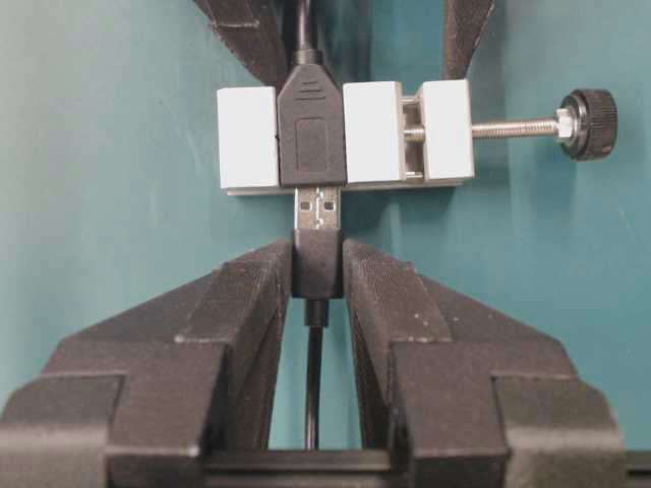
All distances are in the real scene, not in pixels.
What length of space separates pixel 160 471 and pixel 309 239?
10.7cm

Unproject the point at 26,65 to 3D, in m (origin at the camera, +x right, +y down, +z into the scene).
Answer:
(-0.085, -0.054, 0.190)

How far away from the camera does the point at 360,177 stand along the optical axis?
16.1 cm

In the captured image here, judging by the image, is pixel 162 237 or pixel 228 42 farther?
pixel 162 237

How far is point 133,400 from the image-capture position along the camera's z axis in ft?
0.242

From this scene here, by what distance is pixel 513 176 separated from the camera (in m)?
0.183

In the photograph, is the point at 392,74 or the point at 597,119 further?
the point at 392,74

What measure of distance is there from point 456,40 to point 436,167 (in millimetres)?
30

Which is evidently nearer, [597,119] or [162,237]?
[597,119]

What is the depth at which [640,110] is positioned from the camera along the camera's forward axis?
0.603ft

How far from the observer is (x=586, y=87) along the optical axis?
18.4 cm

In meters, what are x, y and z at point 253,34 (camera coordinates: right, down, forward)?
(-0.016, -0.051, 0.154)

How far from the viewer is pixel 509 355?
8.3cm

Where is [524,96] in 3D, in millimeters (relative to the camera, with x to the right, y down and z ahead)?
(57, -44, 185)

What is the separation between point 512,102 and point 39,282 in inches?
5.58

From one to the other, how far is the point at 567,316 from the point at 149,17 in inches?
5.69

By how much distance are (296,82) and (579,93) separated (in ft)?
0.234

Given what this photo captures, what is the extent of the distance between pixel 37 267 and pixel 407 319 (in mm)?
129

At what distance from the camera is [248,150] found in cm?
16.3

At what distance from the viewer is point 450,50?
0.160 meters

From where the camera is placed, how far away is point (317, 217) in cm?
17.3
